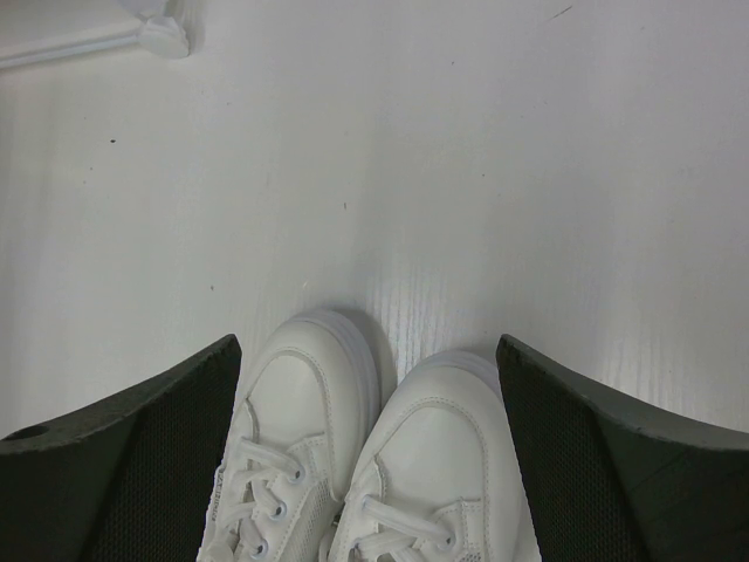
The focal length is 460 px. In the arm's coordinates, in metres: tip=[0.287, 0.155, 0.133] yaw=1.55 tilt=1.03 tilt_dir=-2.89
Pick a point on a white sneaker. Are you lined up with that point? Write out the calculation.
White sneaker: at (302, 422)
Going straight down, the gripper lands at: (455, 338)
Offset right in the picture ≈ -0.070 m
Offset up in the picture ≈ -0.043 m
Picture right, in the arm's axes = (cos(yaw), sin(yaw)) = (cos(1.55), sin(1.55)) = (0.021, 1.000)
Picture up, in the arm's axes = (-sin(yaw), cos(yaw)) = (-1.000, 0.021)
Move = offset right * picture right + offset up * picture up = -0.070 * (0.021, 1.000) + (-0.043) * (-1.000, 0.021) = (0.042, -0.071) m
New position = tip + move = (0.287, 0.155) + (0.042, -0.071) = (0.329, 0.084) m
Length of the move = sqrt(0.042^2 + (-0.071)^2) = 0.082 m
Lined up (within 0.02 m)? 0.082 >= 0.02, so no
